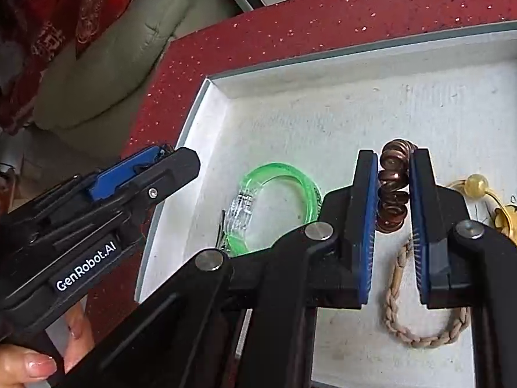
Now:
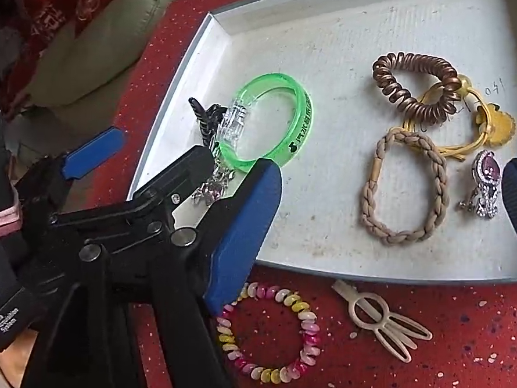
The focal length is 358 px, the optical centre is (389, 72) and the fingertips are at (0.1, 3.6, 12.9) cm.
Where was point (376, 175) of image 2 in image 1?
[397, 283]
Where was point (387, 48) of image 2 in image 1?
[403, 136]
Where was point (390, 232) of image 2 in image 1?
[414, 338]
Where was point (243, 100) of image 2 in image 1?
[248, 188]
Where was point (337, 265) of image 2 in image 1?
[359, 371]
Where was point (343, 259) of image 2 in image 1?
[363, 364]
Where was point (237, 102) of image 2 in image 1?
[242, 191]
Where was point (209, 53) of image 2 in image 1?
[210, 120]
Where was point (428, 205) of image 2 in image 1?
[452, 311]
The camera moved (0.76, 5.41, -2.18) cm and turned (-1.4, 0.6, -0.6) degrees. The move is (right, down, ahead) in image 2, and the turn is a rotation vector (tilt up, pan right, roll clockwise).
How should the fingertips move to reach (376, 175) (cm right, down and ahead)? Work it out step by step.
In image 1: (397, 283)
Lens distortion: too large to triangulate
Estimated depth: about 18.7 cm
Right of the camera = (x - centre x) * depth / focal length = (376 - 389) * 18.7 / 358 = -0.7 cm
Down from the camera = (y - centre y) * depth / focal length = (175 - 72) * 18.7 / 358 = 5.4 cm
From the fingertips = (right, down, depth) - fingertips = (-0.7, 5.4, 18.7) - (0.1, 3.6, 12.9) = (-0.8, 1.8, 5.8) cm
Would closing now pinch that exact spot? no
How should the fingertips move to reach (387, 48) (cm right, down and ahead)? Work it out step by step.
In image 1: (403, 136)
Lens distortion: small
With the camera's turn undone = (403, 136) rotated by (1.4, -0.6, 0.6) degrees = (399, 127)
Parallax in y = 127 - 48 = 79 px
Pixels from centre = 127 - 72 = 55 px
Depth = (focal length * move down - pixels from centre * move ahead) / parallax = (358 * 5.41 - 55 * (-2.18)) / 79 = (1936.78 - (-119.9)) / 79 = 2056.68 / 79 = 26.0 cm
Right of the camera = (x - centre x) * depth / focal length = (387 - 389) * 26.0 / 358 = -0.1 cm
Down from the camera = (y - centre y) * depth / focal length = (48 - 72) * 26.0 / 358 = -1.7 cm
From the fingertips = (right, down, depth) - fingertips = (-0.1, -1.7, 26.0) - (0.1, 3.6, 12.9) = (-0.2, -5.3, 13.1) cm
Would closing now pinch that exact spot? no
